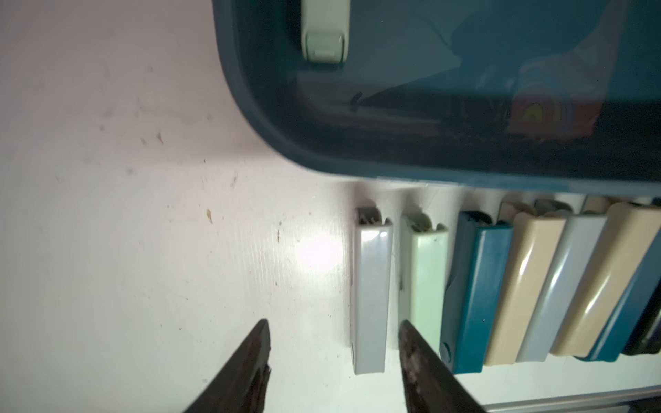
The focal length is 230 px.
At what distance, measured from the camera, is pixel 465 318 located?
18.8 centimetres

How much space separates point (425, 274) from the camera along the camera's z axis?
0.17m

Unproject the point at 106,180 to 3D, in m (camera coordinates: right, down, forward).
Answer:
(-0.170, -0.016, 0.175)

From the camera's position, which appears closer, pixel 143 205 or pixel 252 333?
pixel 252 333

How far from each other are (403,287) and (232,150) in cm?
17.1

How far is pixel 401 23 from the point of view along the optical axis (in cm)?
15.1

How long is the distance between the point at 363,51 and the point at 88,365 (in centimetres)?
35.4

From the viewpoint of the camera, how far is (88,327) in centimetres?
20.8

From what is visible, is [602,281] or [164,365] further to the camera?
[164,365]

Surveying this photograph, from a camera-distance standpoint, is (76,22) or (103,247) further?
(103,247)

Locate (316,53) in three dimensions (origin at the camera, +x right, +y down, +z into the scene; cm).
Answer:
(-0.8, -8.5, 13.9)

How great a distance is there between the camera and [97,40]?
0.496 feet

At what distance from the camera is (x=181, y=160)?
173mm

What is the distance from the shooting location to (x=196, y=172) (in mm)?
176

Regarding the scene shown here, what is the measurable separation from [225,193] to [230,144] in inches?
1.43

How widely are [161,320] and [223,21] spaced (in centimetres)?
23.1

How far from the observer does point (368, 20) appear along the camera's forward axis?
5.89 inches

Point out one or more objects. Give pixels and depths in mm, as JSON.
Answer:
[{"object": "grey case", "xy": [370, 293], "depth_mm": 174}]
